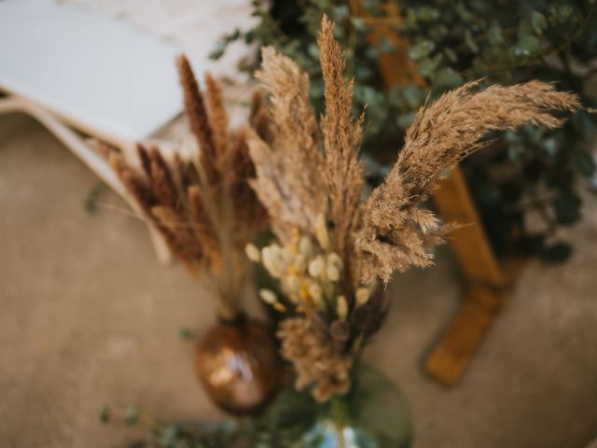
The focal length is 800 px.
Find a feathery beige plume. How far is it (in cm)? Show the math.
Location: (340, 144)
Edges: (325, 15), (349, 271)
Size in the image = sqrt((349 - 325)^2 + (271 - 15)^2) = 257 px
Real size ≈ 24.2 cm
Distance = focal length * real size / size in the image = 800 * 24.2 / 257 = 75.3 cm
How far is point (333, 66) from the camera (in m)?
0.71
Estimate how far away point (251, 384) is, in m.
1.13
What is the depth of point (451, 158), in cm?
71.2
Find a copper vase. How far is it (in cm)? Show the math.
Location: (239, 365)
Edges: (230, 321), (247, 414)
Size in the image = sqrt((247 - 230)^2 + (414 - 321)^2) = 95 px
Real size ≈ 13.4 cm
Distance = focal length * real size / size in the image = 800 * 13.4 / 95 = 112.8 cm
